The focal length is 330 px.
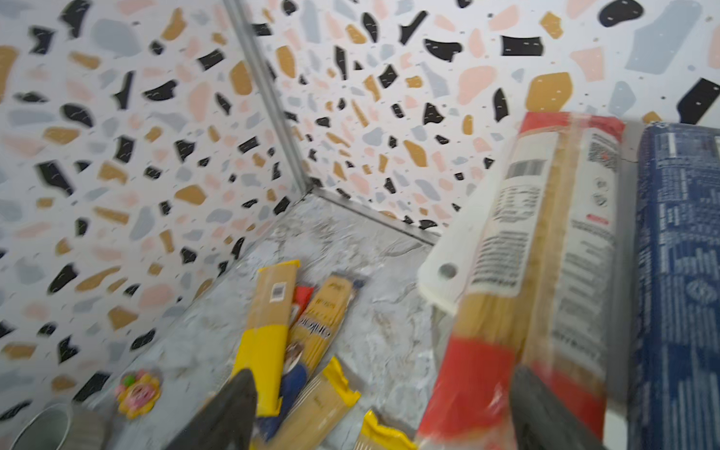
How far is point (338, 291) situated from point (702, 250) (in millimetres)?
523

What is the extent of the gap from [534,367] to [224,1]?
739 millimetres

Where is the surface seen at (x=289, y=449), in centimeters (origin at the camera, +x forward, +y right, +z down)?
(48.2, -9.4, 28.7)

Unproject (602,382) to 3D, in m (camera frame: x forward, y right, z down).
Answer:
(0.154, 0.118, 0.071)

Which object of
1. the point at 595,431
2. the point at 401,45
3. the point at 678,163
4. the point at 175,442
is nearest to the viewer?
the point at 175,442

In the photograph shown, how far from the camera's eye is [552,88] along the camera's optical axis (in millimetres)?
394

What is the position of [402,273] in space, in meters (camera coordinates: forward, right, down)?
(0.665, 0.089, 0.090)

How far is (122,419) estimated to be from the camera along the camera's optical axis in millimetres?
600

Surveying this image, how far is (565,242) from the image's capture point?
19.7 cm

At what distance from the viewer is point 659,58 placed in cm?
31.1

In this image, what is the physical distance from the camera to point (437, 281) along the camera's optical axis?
0.236m

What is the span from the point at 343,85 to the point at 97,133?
1.361 feet

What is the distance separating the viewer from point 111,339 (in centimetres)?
68.4

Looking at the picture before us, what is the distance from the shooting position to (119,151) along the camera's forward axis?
0.588 m

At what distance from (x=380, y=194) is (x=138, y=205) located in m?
0.478

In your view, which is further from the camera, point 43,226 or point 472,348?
point 43,226

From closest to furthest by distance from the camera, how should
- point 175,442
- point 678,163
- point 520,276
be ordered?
1. point 175,442
2. point 520,276
3. point 678,163

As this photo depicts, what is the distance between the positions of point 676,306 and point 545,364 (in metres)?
0.073

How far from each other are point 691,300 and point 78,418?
73.9 centimetres

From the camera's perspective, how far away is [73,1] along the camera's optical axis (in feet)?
1.578

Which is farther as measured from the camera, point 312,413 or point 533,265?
point 312,413

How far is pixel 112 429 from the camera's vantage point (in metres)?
0.592
